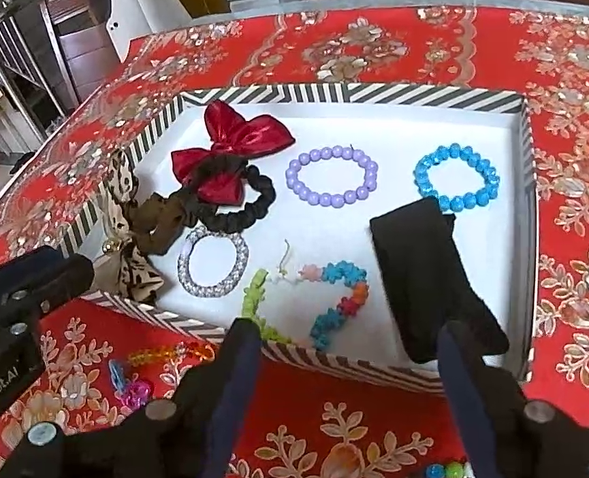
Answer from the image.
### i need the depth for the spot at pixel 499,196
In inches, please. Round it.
10

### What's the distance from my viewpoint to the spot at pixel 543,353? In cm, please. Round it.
19

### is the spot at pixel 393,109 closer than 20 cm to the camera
no

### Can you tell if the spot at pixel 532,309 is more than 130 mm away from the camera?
yes

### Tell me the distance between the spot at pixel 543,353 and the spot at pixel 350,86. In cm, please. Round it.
25

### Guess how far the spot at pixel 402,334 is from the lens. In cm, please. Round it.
21

